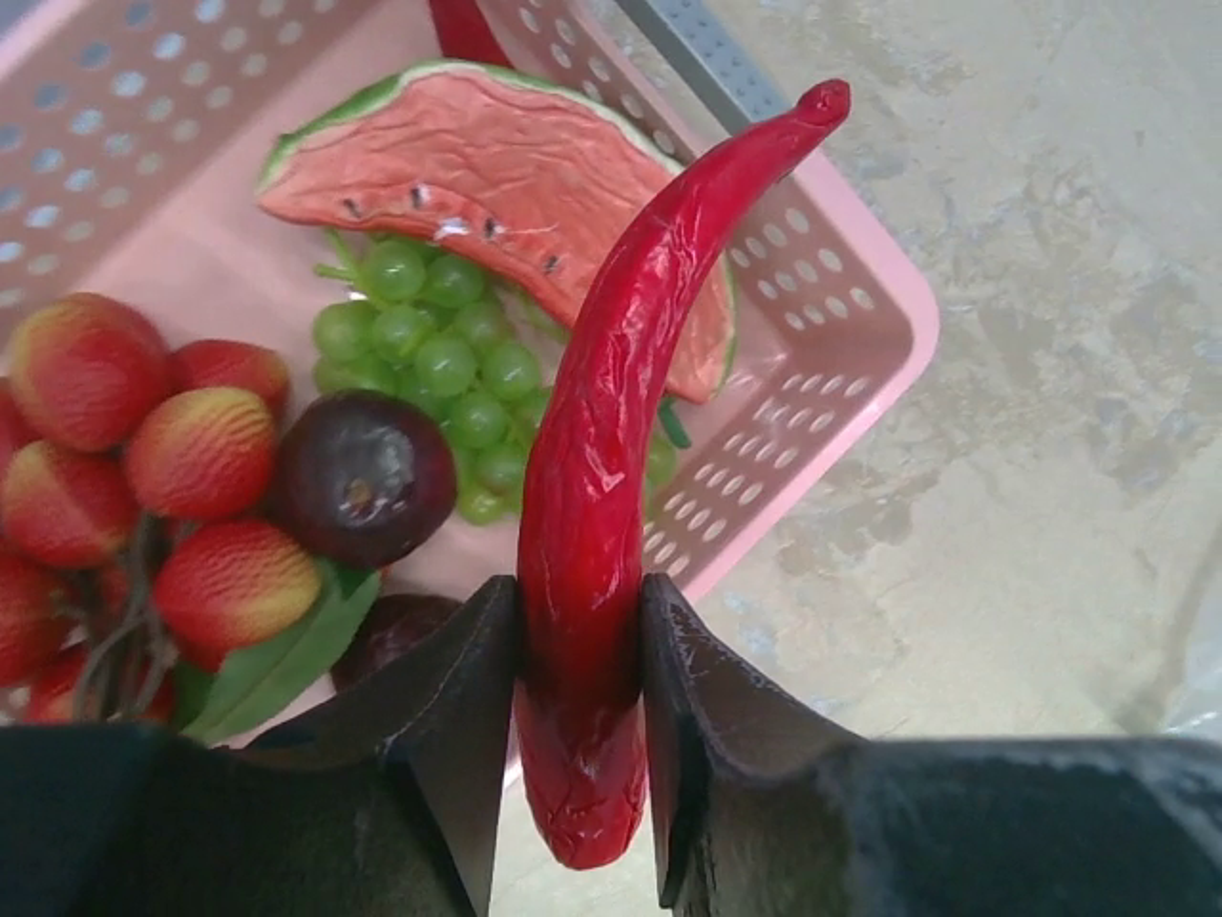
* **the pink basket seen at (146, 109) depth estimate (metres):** 0.205
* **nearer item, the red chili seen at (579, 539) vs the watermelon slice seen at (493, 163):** red chili
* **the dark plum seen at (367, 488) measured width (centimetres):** 4.9
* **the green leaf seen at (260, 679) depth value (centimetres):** 20.5
